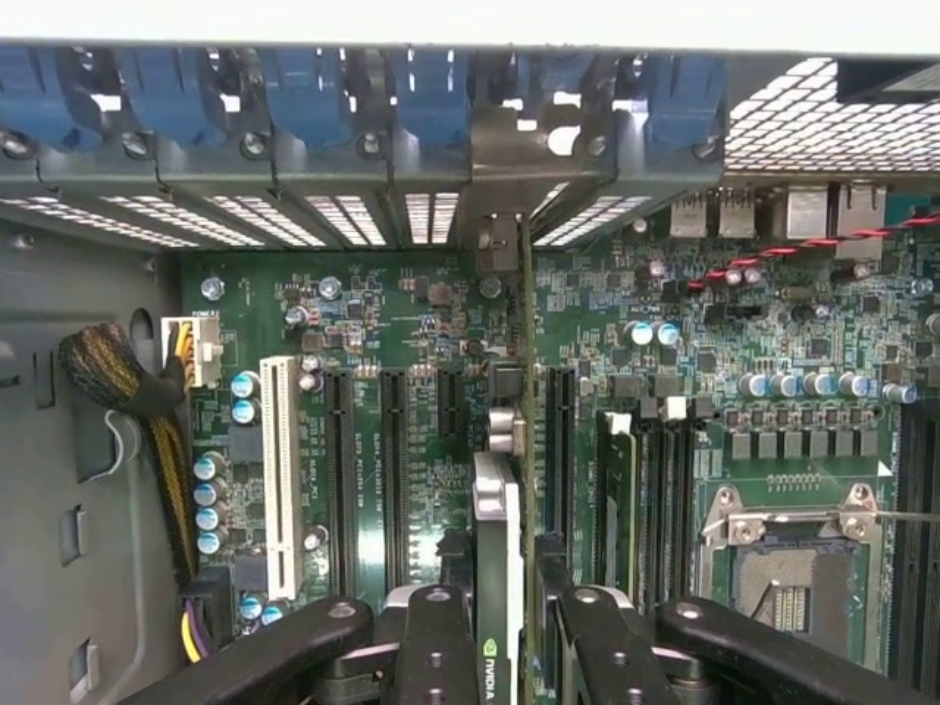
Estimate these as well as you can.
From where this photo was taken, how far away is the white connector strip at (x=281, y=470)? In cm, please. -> Roughly 20.2 centimetres.
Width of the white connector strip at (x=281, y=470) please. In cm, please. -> Something like 1.3 centimetres.
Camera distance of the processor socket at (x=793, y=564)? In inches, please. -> Its depth is about 9.0 inches.
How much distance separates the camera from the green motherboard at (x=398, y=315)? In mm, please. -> Depth: 214 millimetres.
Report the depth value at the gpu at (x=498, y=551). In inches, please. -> I'd estimate 5.4 inches.
